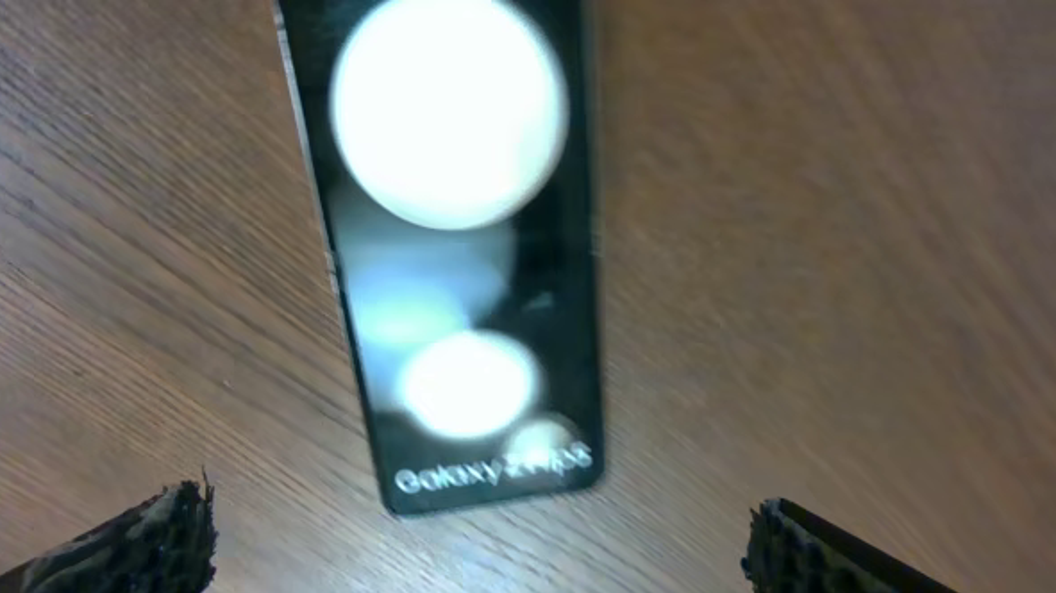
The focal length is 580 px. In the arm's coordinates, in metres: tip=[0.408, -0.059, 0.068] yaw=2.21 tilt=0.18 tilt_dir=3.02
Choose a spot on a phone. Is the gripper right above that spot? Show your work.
Phone: pixel (442, 83)
Going straight down, the gripper lands at: (457, 361)
Offset right in the picture ≈ -0.002 m
Offset up in the picture ≈ 0.073 m
Picture right, in the arm's axes = (cos(yaw), sin(yaw)) = (cos(2.21), sin(2.21)) = (-0.597, 0.803)
Picture up, in the arm's axes = (-sin(yaw), cos(yaw)) = (-0.803, -0.597)
Move = offset right × picture right + offset up × picture up = -0.002 × (-0.597, 0.803) + 0.073 × (-0.803, -0.597) = (-0.057, -0.045) m
New position = tip + move = (0.408, -0.059) + (-0.057, -0.045) = (0.351, -0.104) m
Length of the move = √((-0.057)² + (-0.045)²) = 0.073 m
Lined up (within 0.02 m)? 0.073 ≥ 0.02, so no
